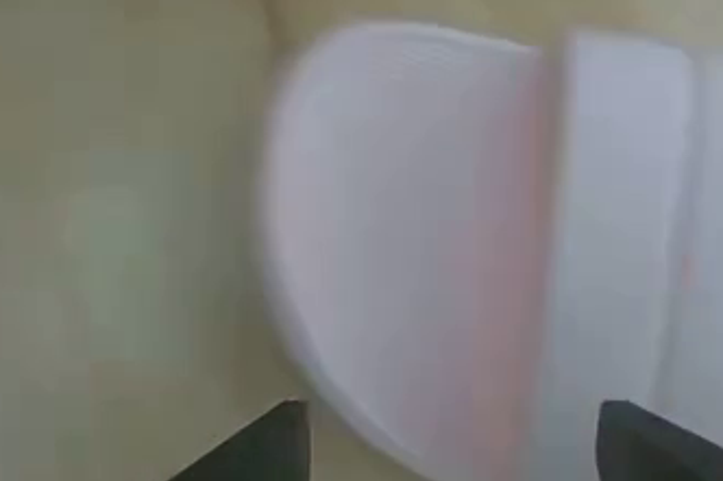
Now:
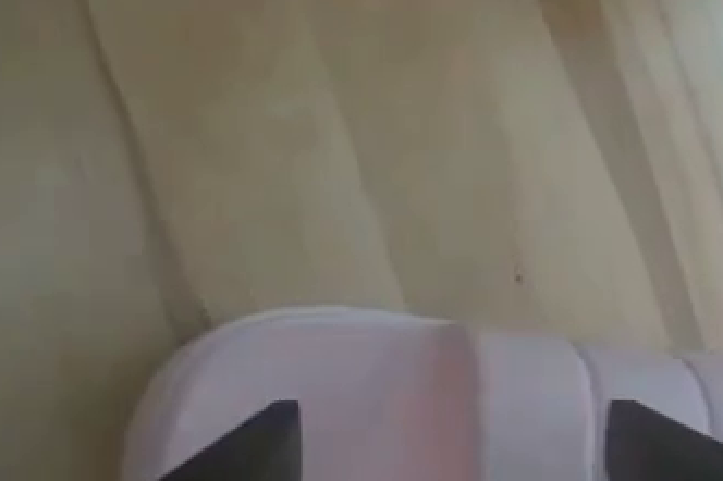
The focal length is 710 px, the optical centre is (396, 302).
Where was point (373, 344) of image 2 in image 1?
[464, 82]
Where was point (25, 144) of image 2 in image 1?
out of view
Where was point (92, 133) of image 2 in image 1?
out of view
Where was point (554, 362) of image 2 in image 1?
[633, 62]
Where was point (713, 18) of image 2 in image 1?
out of view
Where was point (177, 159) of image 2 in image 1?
out of view
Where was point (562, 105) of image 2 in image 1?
out of view
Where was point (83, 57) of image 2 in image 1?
out of view
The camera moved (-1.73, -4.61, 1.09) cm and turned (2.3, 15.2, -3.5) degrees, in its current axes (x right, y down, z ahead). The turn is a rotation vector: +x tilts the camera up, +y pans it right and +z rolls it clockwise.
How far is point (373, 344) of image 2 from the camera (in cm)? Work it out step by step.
Same point in image 1: (464, 82)
Lens distortion: small
Without the rotation = (464, 82) rotated by (-2.3, -15.2, 3.5) degrees = (287, 110)
Parallax in y = 110 - 344 = -234 px
Pixels from centre = 110 - 302 = -192 px
Depth = (focal length · move down - pixels from centre · move ahead) / parallax = (710 · (-4.61) - (-192) · 1.09) / (-234) = (-3273.1 - (-209.28)) / (-234) = -3063.82 / (-234) = 13.1 cm
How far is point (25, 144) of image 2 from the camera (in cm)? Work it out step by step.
Same point in image 1: out of view, so can't triangulate
Depth by eye ≈ 13.0 cm
